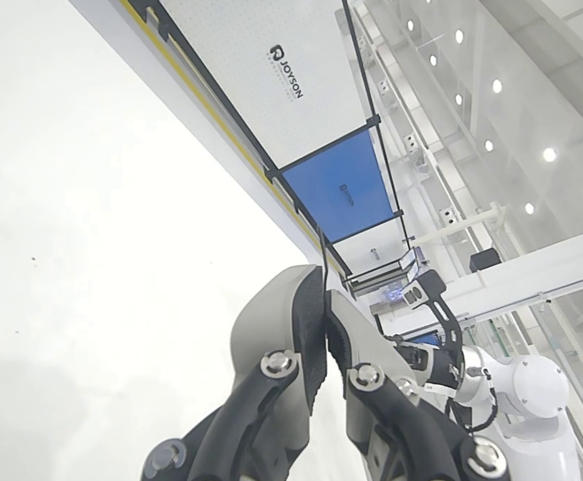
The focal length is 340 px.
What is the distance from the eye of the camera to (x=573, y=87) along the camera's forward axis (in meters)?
3.741

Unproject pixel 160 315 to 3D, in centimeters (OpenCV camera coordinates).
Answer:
(-11.7, 7.0, 29.5)

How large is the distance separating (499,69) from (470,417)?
221.12 inches

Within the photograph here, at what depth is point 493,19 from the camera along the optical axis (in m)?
4.528

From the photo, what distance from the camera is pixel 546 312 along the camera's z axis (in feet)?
13.821

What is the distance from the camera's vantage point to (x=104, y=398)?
215mm

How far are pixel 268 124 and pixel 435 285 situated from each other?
2477 millimetres

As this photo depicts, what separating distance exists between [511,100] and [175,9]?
4.425m

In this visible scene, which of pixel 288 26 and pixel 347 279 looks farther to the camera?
pixel 347 279

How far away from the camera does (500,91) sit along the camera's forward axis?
461.4 centimetres

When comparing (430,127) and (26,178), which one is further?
(430,127)

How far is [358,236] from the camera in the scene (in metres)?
3.627

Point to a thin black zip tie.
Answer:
(321, 251)

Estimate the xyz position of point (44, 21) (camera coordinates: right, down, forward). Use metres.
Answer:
(-0.215, -0.188, 0.337)

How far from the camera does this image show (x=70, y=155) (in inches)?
11.52

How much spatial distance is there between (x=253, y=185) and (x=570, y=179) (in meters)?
3.881

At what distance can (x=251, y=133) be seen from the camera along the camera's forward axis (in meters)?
2.708

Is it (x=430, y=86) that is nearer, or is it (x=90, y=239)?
(x=90, y=239)
